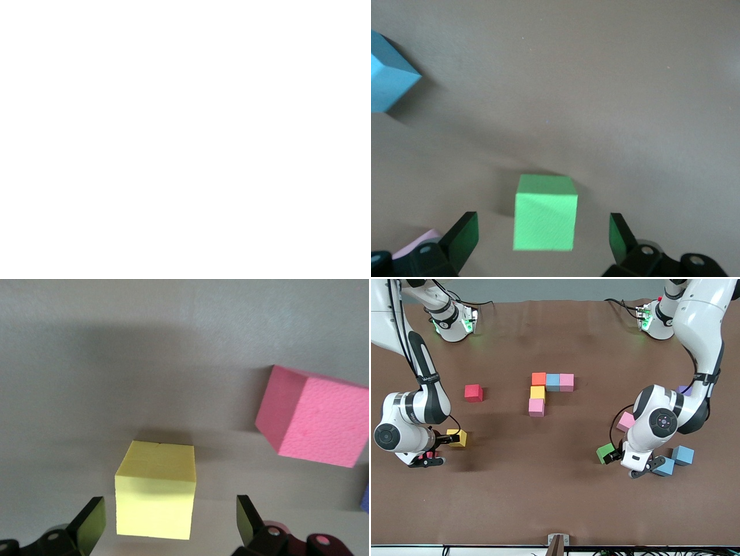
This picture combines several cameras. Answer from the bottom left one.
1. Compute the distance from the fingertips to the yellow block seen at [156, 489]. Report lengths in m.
Distance is 0.015 m.
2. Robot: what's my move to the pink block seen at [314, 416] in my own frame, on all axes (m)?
You'd move 0.099 m right, 0.062 m up and 0.004 m back.
